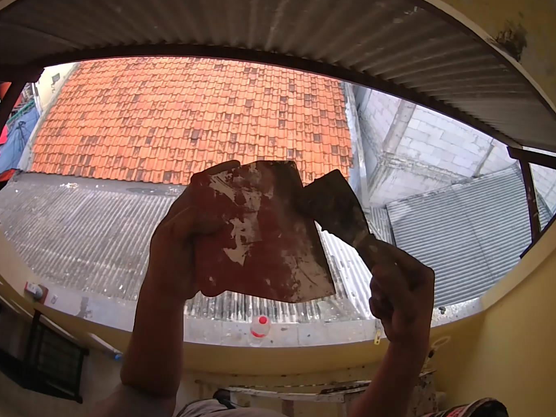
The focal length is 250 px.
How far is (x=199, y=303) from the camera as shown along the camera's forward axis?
222.8cm

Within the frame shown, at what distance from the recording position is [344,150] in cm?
472.8

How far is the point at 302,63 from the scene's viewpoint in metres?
1.042

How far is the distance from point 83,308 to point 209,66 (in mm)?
5325

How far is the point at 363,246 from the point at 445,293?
4.464m

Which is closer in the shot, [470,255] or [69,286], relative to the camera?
[69,286]

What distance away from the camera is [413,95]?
3.685 feet

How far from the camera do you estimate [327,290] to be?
24.0cm

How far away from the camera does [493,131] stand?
128.1 cm

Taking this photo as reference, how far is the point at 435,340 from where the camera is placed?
5.115 feet

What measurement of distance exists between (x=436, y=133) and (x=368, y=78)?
3733 mm

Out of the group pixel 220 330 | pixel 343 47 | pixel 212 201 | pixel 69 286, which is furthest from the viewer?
pixel 69 286

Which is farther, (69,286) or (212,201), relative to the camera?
(69,286)

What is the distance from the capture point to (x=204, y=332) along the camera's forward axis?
1.109 m

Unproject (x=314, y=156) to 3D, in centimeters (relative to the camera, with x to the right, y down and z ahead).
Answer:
(66.6, -95.4, 453.1)

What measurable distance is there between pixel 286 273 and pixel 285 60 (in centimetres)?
110.3

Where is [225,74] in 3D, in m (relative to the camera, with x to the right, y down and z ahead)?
(-1.121, -2.879, 4.776)

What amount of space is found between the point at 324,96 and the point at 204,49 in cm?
452.1

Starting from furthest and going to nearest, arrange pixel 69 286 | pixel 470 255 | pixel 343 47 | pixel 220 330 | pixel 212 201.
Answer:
1. pixel 470 255
2. pixel 69 286
3. pixel 220 330
4. pixel 343 47
5. pixel 212 201

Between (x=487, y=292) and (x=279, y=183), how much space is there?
6.529ft

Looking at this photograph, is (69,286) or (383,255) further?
(69,286)

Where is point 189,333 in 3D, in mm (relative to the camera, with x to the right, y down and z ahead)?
(-445, 638, 1106)

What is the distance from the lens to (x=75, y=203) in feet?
9.637
